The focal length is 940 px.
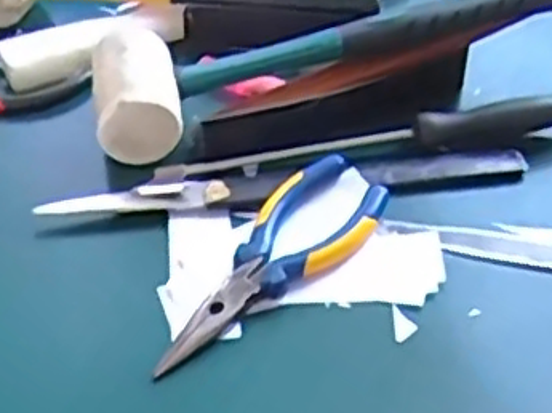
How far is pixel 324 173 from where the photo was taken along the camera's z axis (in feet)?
1.67

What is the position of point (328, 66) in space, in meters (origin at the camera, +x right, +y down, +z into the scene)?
(0.031, -0.083, 0.554)

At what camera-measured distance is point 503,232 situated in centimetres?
49.8

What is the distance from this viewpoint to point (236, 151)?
535 mm

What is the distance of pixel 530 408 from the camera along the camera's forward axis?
0.42 metres

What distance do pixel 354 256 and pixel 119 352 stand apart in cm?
12.5

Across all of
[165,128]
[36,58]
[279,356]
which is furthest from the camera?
[36,58]

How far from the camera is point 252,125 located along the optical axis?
0.54m

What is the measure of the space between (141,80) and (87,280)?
0.395ft

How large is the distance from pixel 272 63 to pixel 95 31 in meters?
0.12

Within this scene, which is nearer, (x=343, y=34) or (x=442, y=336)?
(x=442, y=336)

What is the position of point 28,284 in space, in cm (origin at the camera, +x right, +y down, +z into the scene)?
(-12.3, 3.8, 47.6)

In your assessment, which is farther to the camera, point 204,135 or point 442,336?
point 204,135

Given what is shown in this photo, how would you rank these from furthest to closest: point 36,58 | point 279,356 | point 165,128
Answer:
point 36,58
point 165,128
point 279,356

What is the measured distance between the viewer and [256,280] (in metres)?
0.46

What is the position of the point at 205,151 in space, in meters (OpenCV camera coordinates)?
(-0.040, -0.031, 0.533)

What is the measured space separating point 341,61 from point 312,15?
7.4 centimetres

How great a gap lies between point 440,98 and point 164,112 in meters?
0.18

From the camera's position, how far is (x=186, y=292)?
18.37 inches

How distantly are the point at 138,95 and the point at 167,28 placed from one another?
12.0cm

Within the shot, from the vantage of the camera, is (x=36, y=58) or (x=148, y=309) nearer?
(x=148, y=309)

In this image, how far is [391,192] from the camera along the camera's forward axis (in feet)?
1.68

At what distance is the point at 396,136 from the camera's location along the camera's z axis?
0.55 meters
